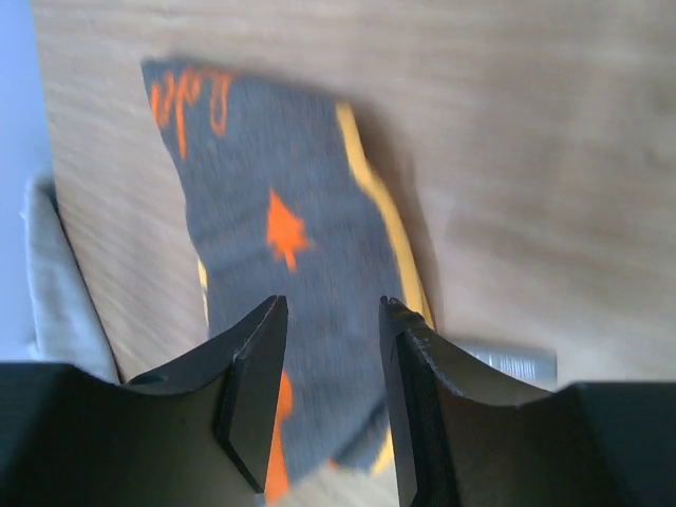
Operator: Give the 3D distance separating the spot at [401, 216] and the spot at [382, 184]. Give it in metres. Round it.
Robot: That's roughly 0.02 meters.
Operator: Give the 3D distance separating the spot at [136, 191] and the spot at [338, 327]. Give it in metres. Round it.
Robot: That's roughly 0.24 meters.
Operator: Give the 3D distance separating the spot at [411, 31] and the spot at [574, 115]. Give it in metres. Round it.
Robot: That's roughly 0.07 meters.
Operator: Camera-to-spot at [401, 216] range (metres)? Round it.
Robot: Estimated at 0.19 meters.
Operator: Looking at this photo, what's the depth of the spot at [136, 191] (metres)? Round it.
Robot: Maybe 0.34 meters.
